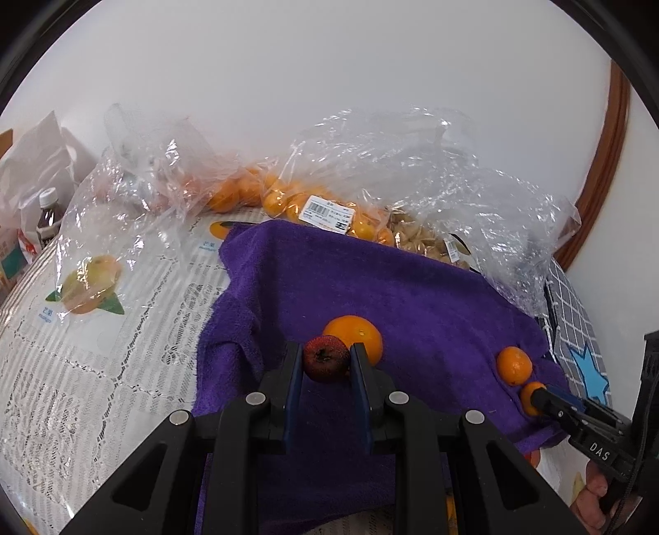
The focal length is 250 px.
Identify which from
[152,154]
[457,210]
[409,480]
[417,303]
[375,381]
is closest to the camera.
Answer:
[409,480]

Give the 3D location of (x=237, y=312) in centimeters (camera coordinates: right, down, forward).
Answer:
(-4.4, 1.3, 12.2)

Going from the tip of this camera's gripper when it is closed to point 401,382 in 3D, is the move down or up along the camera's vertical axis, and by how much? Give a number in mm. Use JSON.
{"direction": "down", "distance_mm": 36}

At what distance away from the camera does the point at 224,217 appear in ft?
0.883

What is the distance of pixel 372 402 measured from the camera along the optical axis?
75 mm

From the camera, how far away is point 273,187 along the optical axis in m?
0.289

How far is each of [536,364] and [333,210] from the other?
0.312 metres

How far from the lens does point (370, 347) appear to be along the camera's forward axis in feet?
0.499

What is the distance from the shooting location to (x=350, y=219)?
0.934ft

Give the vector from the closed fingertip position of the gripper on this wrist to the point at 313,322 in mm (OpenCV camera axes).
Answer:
(-9, -7, 60)

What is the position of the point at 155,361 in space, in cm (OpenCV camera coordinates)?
(-10.7, 4.8, 12.8)

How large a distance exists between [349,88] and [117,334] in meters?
0.391

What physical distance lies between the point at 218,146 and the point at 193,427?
37.7cm

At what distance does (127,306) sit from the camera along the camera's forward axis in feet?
0.479

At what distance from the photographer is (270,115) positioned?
11.64 inches

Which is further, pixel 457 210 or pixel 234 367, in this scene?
pixel 457 210

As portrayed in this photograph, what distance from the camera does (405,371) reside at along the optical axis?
17.9cm

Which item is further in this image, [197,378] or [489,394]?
[489,394]

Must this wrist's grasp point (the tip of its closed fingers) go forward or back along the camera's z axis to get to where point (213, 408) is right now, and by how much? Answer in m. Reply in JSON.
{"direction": "back", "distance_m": 0.036}

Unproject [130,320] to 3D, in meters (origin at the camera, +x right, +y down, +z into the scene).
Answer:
(-0.139, 0.024, 0.140)

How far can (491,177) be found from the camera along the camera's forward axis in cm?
26.1

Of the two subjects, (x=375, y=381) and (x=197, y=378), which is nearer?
(x=375, y=381)

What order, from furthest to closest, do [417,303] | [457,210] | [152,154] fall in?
1. [457,210]
2. [417,303]
3. [152,154]

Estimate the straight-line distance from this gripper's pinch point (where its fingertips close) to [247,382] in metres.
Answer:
0.044

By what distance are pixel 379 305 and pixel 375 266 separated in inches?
1.63

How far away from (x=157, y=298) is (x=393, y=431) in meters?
0.180

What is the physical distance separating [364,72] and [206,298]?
0.356 meters
